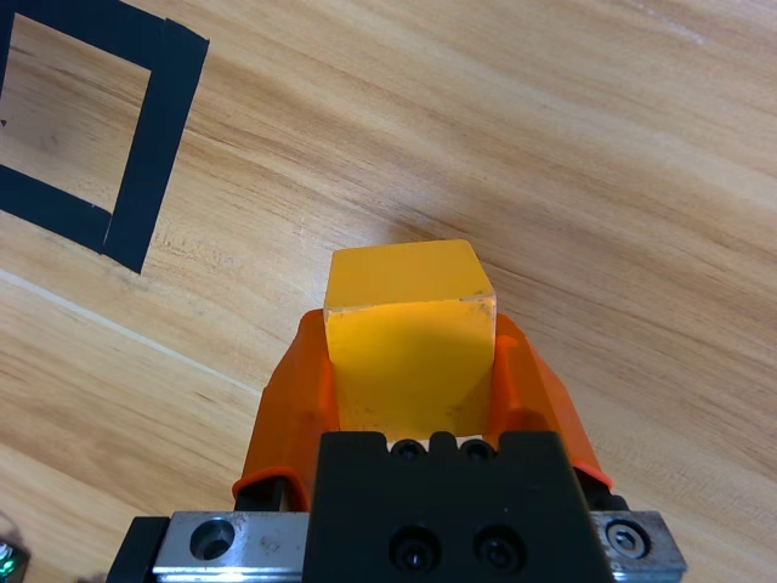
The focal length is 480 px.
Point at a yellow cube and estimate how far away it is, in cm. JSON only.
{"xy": [410, 306], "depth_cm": 11.0}
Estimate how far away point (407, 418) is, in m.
0.12
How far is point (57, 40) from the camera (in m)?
0.19
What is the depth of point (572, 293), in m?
0.19
